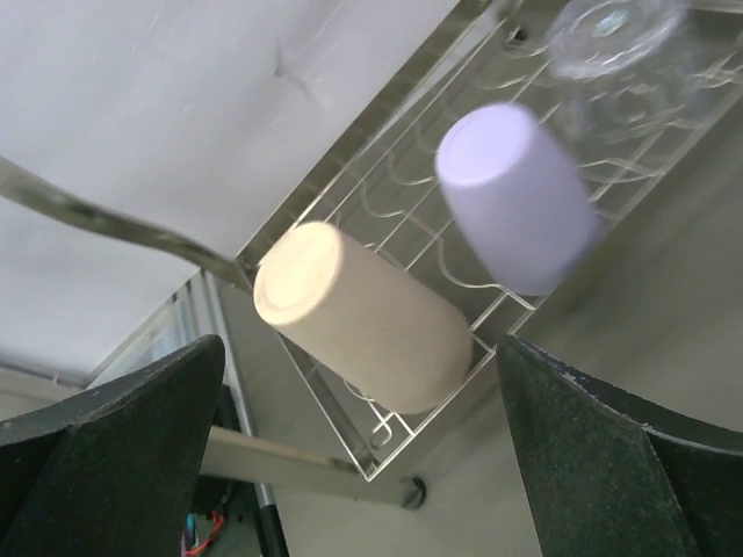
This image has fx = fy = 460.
[request] To decrease the gap between the lavender tumbler at (517,194) and the beige tumbler at (341,302) by moving only the lavender tumbler at (517,194), do I sweep it right or left in the image?
A) right B) left
[reply] B)
[request] If a plate must go to the right of both the lavender tumbler at (517,194) and the beige tumbler at (341,302) in the image, which one must it go beside, the lavender tumbler at (517,194) or the beige tumbler at (341,302)?
A) the beige tumbler B) the lavender tumbler
[reply] B)
